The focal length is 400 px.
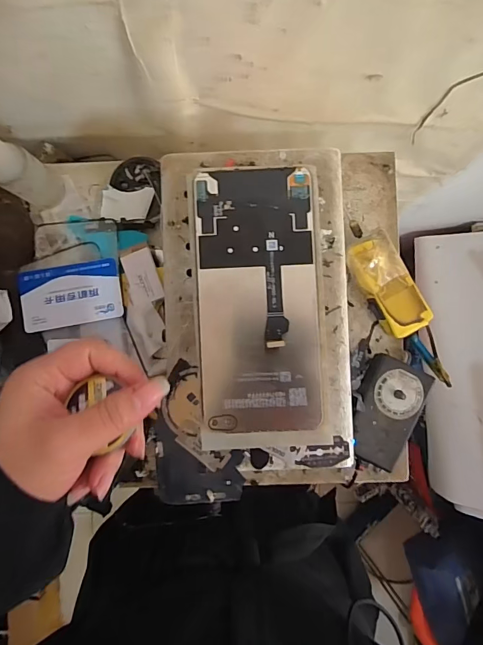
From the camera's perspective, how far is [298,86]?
14.55 inches

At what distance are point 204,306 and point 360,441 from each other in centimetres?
19.0

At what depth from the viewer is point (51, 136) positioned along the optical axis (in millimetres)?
438

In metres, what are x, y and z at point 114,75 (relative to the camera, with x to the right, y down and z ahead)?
(-0.110, -0.214, 0.345)

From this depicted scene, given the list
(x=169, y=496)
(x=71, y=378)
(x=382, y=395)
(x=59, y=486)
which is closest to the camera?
(x=59, y=486)

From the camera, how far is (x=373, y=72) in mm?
352

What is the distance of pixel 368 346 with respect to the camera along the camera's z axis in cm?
36.9

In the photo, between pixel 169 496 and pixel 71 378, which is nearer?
pixel 71 378

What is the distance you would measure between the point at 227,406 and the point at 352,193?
24.5 cm

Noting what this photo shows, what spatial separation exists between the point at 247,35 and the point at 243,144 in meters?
0.17

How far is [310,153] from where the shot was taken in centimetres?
29.7

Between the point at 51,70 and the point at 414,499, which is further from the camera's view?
the point at 414,499

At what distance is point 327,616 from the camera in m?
0.36

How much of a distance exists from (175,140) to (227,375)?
32.1 cm

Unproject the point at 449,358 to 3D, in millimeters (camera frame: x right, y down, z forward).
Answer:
(444, 77, 852)

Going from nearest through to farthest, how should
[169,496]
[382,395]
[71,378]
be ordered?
[71,378] < [169,496] < [382,395]

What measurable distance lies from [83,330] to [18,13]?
0.24 meters

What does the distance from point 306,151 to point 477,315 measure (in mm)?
685

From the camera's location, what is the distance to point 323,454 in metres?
0.29

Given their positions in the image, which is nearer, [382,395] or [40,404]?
[40,404]

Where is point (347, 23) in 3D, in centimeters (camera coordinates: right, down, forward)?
(8.1, -22.7, 30.2)

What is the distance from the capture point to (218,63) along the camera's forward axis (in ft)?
1.11

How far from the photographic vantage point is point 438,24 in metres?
0.30
